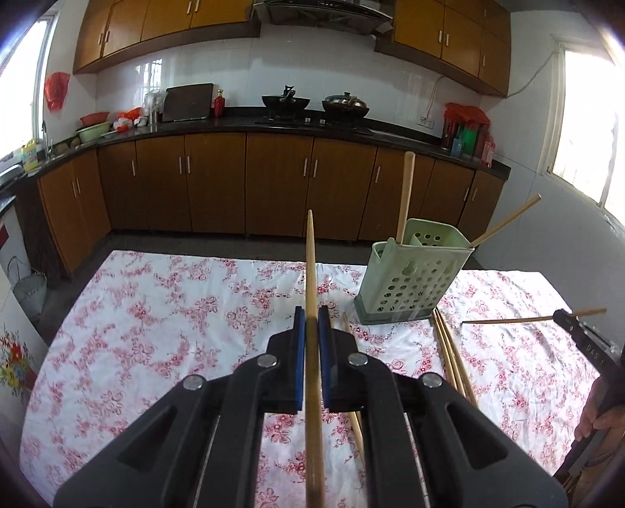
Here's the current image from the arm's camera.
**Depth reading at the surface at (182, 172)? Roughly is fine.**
1.2 meters

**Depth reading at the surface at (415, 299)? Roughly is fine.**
0.3 meters

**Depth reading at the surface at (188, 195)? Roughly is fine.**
1.3 meters

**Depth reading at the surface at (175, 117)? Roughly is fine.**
1.4 meters

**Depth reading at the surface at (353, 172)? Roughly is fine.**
1.4 meters

